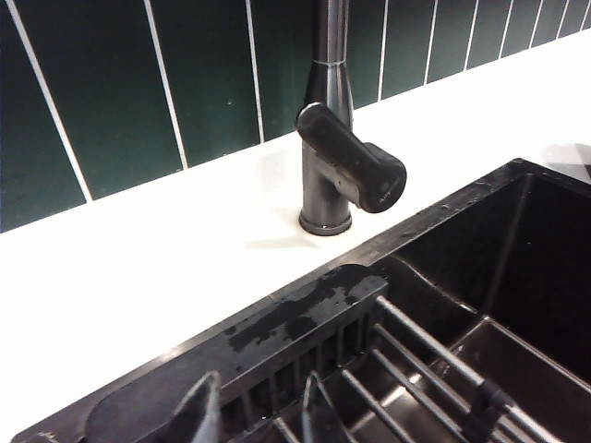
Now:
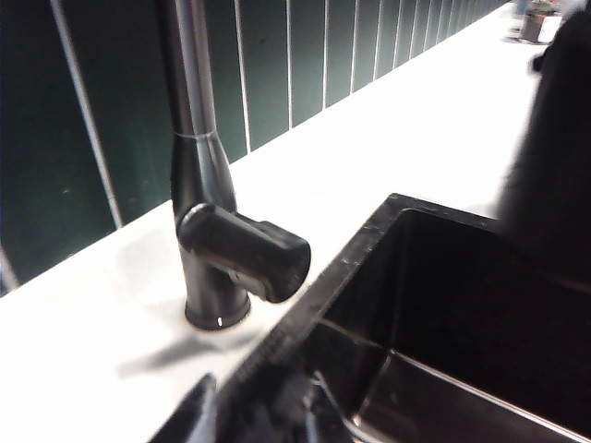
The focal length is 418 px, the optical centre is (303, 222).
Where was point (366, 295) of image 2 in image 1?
[463, 245]
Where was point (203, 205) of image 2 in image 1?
[318, 103]
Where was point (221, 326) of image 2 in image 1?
[324, 233]
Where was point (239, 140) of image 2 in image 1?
[372, 89]
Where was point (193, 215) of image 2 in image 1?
[308, 110]
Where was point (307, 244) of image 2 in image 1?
[402, 167]
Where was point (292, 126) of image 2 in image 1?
[426, 82]
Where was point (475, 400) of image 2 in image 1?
[563, 381]
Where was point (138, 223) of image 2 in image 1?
[277, 142]
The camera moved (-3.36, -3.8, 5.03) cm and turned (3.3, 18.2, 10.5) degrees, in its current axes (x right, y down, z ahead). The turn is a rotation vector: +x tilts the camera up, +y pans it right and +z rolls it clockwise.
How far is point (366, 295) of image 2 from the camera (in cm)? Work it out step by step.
Match in image 1: (463, 245)
Lens distortion: small
Corrected for the turn = (463, 245) rotated by (-3.3, -18.2, -10.5) degrees = (327, 251)
Disparity in y = 251 - 295 = -44 px
Pixels from centre = 251 - 222 = 29 px
Depth = (focal length * move down - pixels from centre * move ahead) / disparity = (418 * (-3.8) - 29 * 5.03) / (-44) = (-1588.4 - 145.87) / (-44) = -1734.27 / (-44) = 39.4 cm
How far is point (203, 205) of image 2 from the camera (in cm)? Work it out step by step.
Match in image 1: (318, 103)
Lens distortion: small
Corrected for the turn = (318, 103) rotated by (-3.3, -18.2, -10.5) degrees = (163, 135)
Disparity in y = 135 - 205 = -70 px
Pixels from centre = 135 - 222 = -87 px
Depth = (focal length * move down - pixels from centre * move ahead) / disparity = (418 * (-3.8) - (-87) * 5.03) / (-70) = (-1588.4 - (-437.61)) / (-70) = -1150.79 / (-70) = 16.4 cm
